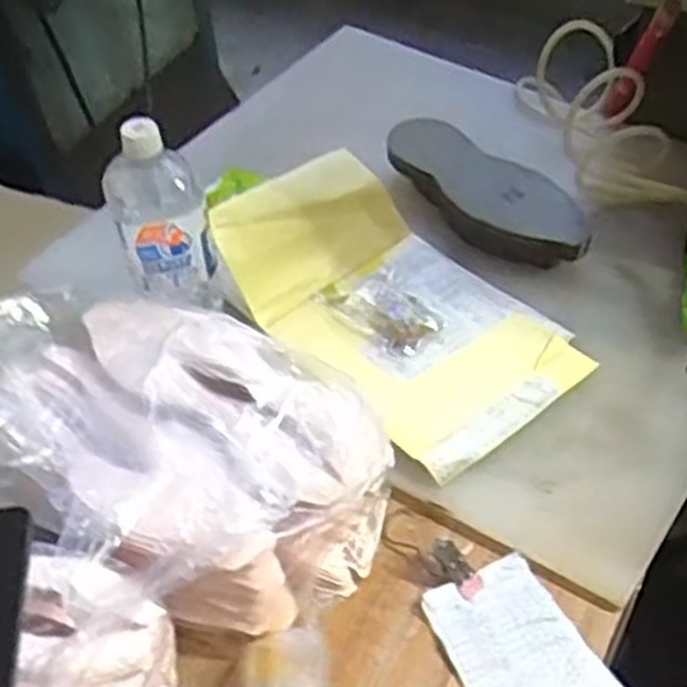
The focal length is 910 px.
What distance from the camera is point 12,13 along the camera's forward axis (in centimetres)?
147.5

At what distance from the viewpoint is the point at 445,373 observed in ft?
2.759

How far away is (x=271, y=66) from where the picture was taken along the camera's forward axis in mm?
2498

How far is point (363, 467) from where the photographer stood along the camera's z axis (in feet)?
2.324

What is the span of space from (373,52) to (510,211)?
1.244ft

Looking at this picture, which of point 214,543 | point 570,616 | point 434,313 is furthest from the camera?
point 434,313

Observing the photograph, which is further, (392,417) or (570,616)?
(392,417)

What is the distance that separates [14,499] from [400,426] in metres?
0.319

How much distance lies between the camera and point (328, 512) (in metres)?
0.671

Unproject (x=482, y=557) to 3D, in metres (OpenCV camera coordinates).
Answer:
(0.114, 0.175, 0.724)

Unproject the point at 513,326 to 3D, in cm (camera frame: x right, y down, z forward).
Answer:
(16.4, -1.5, 87.1)

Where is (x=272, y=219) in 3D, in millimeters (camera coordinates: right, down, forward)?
(-65, -116, 893)

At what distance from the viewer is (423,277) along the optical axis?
3.047 ft

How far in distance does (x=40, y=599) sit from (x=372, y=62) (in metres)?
0.836

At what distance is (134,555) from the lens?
2.079 feet

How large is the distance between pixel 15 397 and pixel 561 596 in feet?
1.465

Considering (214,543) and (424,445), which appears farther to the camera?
(424,445)

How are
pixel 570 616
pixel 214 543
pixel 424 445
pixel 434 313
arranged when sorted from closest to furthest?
pixel 214 543 → pixel 570 616 → pixel 424 445 → pixel 434 313

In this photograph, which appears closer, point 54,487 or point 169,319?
point 54,487

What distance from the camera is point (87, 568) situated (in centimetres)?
61.4

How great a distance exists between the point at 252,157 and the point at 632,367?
0.644m

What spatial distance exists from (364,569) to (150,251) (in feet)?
1.066

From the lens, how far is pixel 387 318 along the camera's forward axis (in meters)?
0.888
